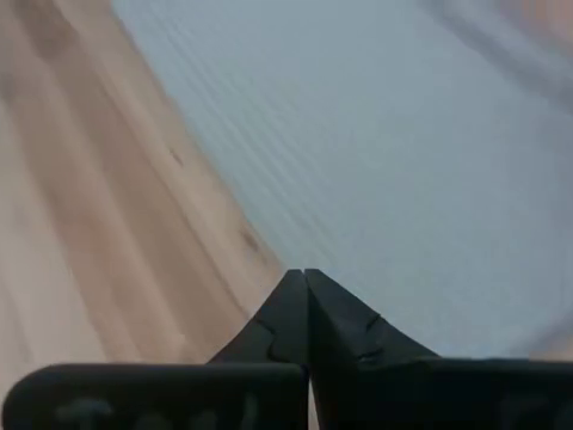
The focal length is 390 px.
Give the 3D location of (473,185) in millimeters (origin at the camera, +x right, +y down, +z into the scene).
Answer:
(94, -15, 201)

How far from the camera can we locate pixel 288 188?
223 millimetres

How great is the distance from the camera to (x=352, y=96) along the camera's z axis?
234mm

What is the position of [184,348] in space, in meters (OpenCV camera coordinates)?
(-0.055, 0.072, 0.205)

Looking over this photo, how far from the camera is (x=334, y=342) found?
0.069 meters

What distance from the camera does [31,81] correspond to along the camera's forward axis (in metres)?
0.307

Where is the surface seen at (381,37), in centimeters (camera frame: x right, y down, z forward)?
(5.8, -11.0, 24.3)

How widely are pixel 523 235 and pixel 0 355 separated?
302mm

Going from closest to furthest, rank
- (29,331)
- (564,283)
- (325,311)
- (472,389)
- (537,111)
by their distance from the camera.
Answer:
(472,389), (325,311), (564,283), (537,111), (29,331)

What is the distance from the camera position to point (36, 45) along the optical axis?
12.69 inches

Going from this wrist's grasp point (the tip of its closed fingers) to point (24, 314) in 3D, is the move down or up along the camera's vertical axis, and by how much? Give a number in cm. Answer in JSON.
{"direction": "down", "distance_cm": 4.4}

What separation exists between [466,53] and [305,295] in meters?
0.203

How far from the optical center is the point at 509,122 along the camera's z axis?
20.8 centimetres

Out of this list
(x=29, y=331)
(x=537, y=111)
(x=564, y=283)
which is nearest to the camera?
(x=564, y=283)

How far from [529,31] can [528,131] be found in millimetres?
63

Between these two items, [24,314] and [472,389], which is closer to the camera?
[472,389]

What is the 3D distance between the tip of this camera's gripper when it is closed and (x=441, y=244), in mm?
112

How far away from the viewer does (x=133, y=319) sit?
0.217 meters

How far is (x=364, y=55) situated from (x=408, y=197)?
97 mm

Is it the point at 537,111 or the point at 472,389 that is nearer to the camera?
the point at 472,389

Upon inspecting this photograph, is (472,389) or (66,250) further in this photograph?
(66,250)

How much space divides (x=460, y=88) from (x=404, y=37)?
49mm

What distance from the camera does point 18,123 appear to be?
0.965 feet

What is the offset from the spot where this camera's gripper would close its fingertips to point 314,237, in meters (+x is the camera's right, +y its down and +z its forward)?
(0.011, -0.007, 0.100)

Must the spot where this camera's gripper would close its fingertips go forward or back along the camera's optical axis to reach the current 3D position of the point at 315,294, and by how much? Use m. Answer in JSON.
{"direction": "back", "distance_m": 0.022}

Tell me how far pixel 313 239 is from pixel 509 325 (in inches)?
3.83

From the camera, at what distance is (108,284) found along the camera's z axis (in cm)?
22.8
